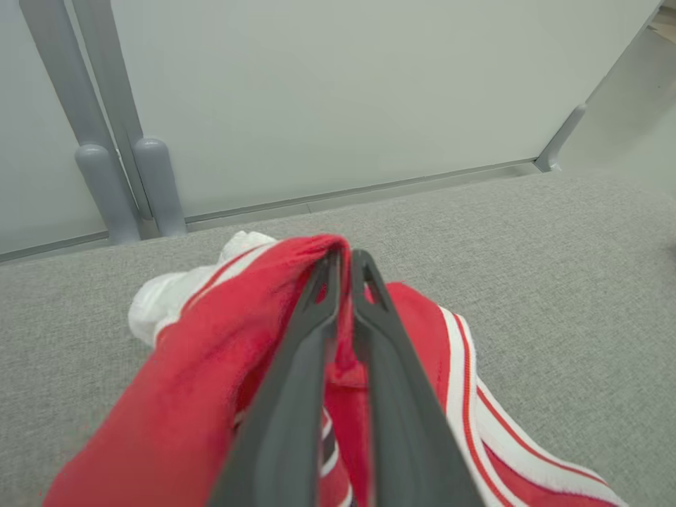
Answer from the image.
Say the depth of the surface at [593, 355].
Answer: It's 21.3 centimeters away.
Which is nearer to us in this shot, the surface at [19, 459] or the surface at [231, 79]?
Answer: Going with the surface at [19, 459].
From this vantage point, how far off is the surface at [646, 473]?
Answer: I'd estimate 17.2 centimeters.
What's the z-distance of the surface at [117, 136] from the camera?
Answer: Depth: 42.4 centimeters.
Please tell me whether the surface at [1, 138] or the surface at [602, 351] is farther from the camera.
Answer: The surface at [1, 138], I'd say.
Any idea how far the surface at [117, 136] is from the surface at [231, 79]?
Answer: 16.4 centimeters
